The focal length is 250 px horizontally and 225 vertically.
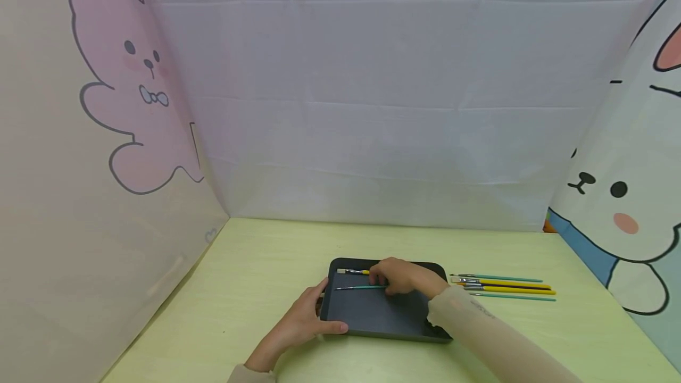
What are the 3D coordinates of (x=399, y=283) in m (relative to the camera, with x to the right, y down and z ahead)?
(0.110, 0.194, 0.482)

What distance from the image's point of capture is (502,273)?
1.992 ft

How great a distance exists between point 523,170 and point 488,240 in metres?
0.226

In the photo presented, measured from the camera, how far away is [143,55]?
52.1 cm

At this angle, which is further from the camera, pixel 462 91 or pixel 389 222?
pixel 389 222

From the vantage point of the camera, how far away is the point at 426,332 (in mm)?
491

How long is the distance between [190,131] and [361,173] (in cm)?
48.3

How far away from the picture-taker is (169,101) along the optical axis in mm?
599

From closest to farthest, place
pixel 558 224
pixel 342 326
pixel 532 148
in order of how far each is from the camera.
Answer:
pixel 342 326 → pixel 532 148 → pixel 558 224

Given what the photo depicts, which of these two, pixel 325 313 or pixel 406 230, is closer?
pixel 325 313

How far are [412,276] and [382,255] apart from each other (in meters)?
0.198

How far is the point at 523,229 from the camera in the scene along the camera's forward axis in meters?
0.713

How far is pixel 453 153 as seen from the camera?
58.5cm

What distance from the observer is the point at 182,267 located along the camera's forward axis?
1.951 feet

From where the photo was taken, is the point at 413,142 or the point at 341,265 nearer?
the point at 413,142

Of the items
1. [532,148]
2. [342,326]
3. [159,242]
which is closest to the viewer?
[342,326]

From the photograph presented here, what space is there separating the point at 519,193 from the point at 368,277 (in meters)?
0.460

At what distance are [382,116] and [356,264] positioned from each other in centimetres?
39.6

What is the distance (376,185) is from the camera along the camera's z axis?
25.38 inches

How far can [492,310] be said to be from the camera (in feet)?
1.720

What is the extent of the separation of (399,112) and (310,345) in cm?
53.8

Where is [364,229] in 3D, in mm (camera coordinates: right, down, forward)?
(64, 123, 737)

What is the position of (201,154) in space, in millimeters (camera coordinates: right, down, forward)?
(-397, -115, 718)
